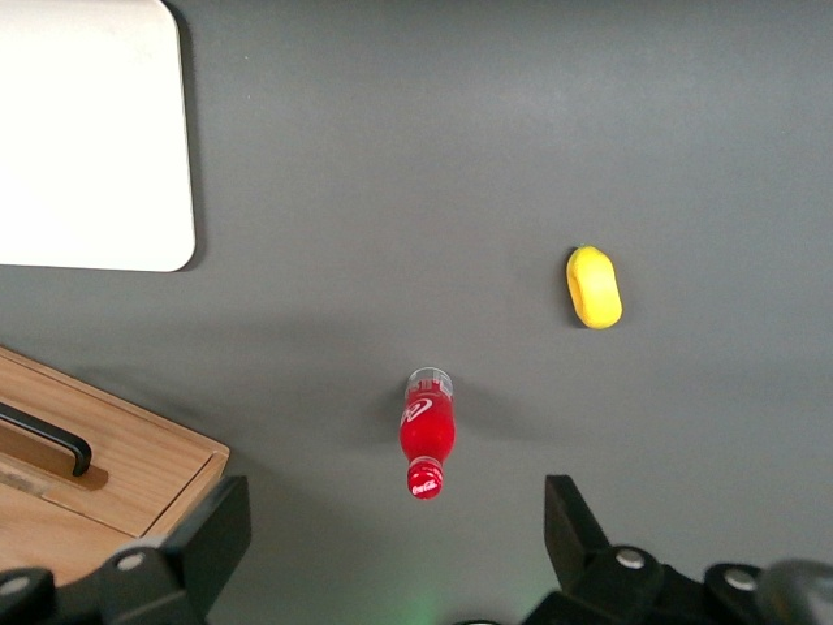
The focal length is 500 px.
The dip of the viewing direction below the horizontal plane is 75 degrees.
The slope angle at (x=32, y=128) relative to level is 0 degrees.
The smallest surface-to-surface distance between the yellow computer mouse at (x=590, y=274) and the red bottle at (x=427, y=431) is 15 centimeters.
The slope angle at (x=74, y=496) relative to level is 88 degrees.
